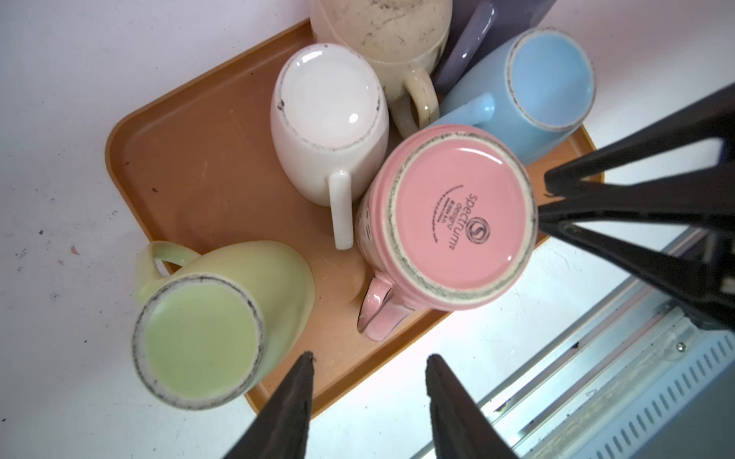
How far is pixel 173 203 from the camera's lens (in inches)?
8.28

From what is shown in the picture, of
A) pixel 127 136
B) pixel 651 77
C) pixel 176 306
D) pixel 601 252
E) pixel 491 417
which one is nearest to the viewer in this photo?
pixel 176 306

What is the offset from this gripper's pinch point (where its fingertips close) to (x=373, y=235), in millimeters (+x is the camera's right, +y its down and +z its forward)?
(2, -46, 34)

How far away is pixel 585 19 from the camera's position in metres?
0.27

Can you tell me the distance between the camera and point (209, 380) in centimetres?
11.5

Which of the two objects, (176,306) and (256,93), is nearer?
(176,306)

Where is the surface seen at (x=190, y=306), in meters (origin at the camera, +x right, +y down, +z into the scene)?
(-0.080, 0.034, 0.115)

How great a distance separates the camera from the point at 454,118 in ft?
0.55

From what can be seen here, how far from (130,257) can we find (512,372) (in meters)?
0.35

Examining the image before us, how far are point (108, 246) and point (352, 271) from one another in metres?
0.20

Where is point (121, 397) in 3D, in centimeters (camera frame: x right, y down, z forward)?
(-19.5, 12.7, 20.3)

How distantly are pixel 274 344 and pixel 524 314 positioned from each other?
0.23 meters

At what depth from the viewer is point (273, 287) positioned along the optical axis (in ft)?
0.45

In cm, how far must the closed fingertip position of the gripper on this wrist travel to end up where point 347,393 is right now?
14.8

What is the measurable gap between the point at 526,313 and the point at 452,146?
0.664 ft

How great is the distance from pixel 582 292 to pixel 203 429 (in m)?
0.36

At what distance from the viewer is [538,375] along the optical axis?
9.72 inches

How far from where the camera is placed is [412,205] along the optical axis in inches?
4.87

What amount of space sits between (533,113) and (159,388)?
23.1cm

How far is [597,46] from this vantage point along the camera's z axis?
0.27 meters

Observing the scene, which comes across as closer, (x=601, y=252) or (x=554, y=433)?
(x=601, y=252)

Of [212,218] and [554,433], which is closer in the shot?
[212,218]

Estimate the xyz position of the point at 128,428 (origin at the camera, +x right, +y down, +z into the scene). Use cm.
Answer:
(-18.9, 15.0, 20.2)

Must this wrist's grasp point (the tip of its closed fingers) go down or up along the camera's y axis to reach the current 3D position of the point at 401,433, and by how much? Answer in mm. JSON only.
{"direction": "down", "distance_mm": 123}

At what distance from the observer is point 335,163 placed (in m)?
0.14

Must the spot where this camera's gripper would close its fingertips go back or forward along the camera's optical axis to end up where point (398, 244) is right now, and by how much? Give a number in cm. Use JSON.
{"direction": "forward", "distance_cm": 2.7}

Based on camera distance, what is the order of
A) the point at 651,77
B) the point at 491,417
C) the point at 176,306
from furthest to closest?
the point at 651,77
the point at 491,417
the point at 176,306
